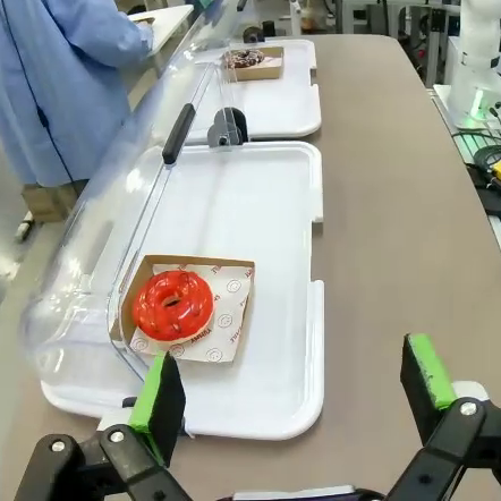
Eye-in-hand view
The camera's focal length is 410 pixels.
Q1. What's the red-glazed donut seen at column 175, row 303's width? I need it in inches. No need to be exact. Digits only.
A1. 3

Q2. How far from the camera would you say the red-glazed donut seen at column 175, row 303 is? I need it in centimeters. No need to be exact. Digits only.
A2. 45

